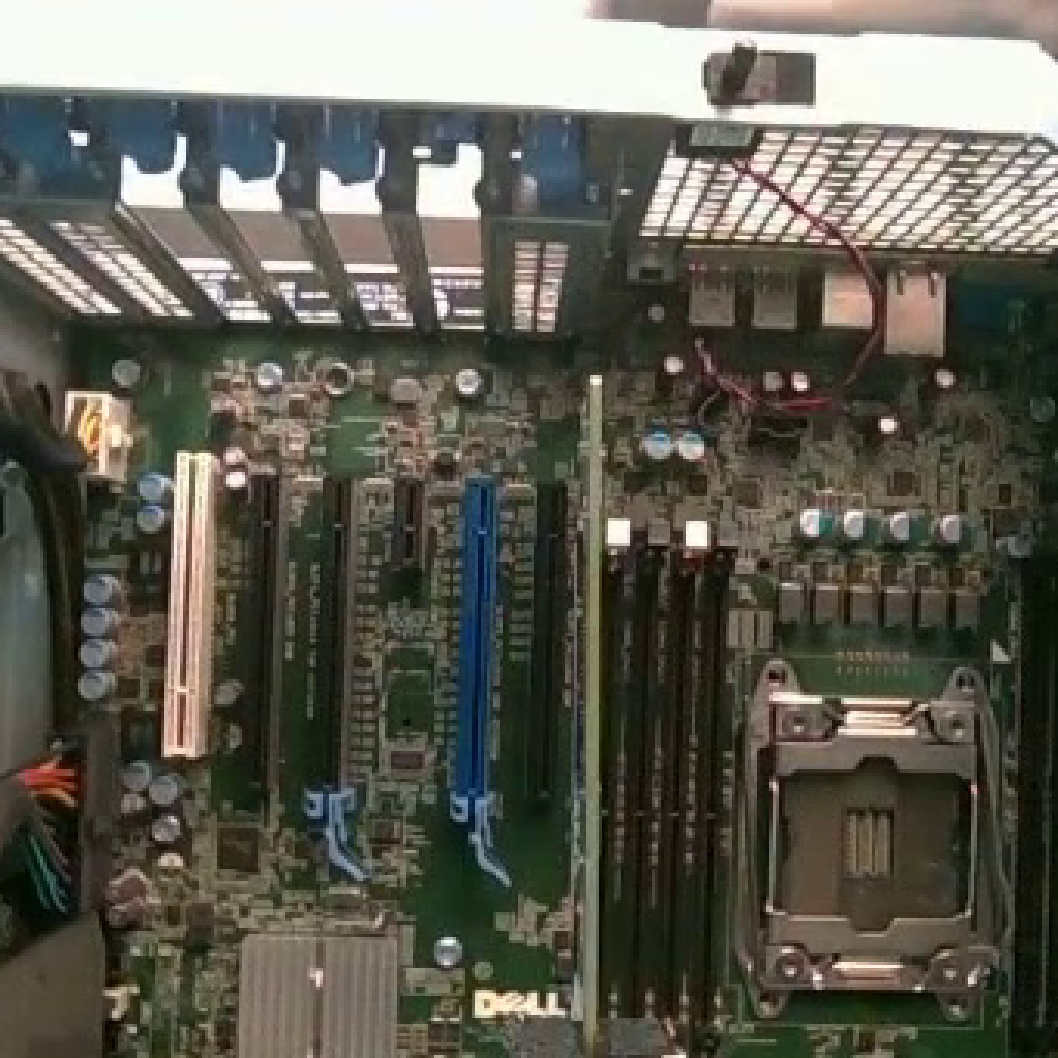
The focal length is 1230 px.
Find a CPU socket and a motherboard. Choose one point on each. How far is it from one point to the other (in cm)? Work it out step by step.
CPU socket: at (860, 817), depth ~ 35.5 cm
Motherboard: at (696, 681), depth ~ 35.6 cm
Difference in the image plane ~ 6.2 cm
Depth difference = 35.6 - 35.5 = 0.1 cm
Total distance = sqrt(difference in the image plane**2 + depth difference**2) = sqrt(6.2**2 + 0.1**2) = 6.2 cm
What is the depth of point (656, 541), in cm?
33.9
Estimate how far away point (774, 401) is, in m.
0.359
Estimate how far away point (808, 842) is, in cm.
35.4
